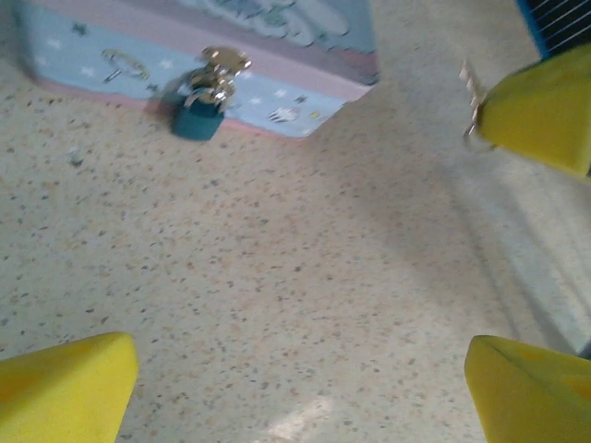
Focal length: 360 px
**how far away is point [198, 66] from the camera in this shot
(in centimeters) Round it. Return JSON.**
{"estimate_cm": 17}

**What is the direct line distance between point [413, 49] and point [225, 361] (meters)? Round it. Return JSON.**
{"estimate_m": 0.35}

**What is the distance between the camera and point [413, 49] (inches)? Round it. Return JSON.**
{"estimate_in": 15}

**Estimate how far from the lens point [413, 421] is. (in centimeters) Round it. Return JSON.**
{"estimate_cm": 24}

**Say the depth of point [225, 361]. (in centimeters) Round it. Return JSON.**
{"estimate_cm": 19}

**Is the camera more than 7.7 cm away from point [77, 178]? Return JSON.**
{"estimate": true}

